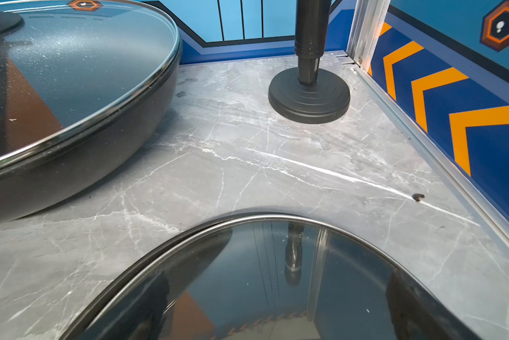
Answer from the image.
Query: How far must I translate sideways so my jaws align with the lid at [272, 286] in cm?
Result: 0.5 cm to the left
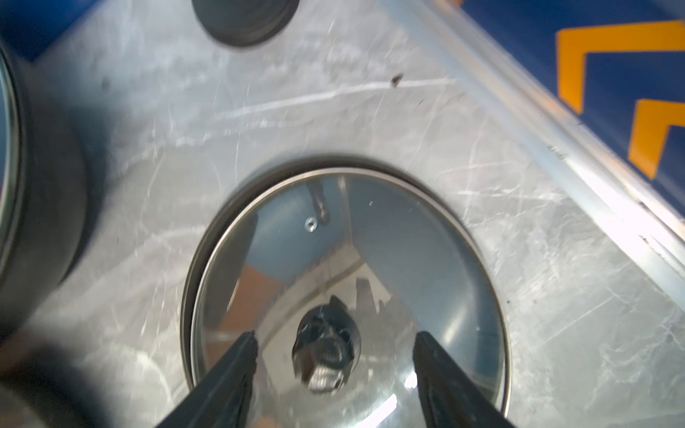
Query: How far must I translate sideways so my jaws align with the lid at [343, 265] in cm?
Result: 0.6 cm to the right
